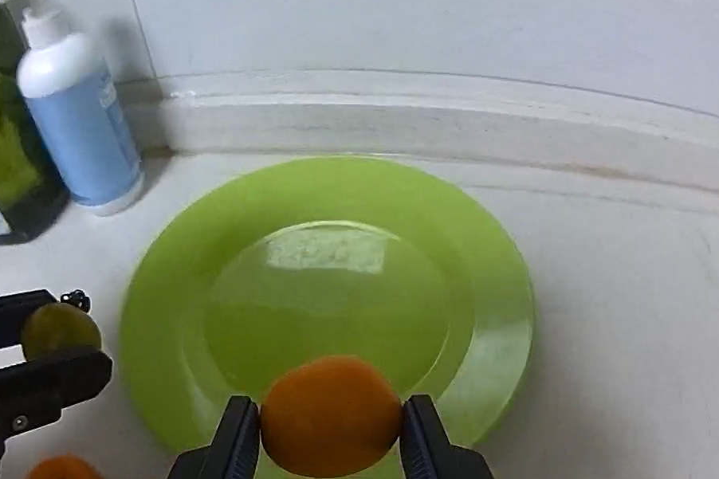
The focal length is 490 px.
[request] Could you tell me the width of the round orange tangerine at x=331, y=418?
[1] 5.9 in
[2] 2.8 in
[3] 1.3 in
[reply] [3] 1.3 in
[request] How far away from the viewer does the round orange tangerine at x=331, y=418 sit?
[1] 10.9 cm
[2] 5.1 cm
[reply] [1] 10.9 cm
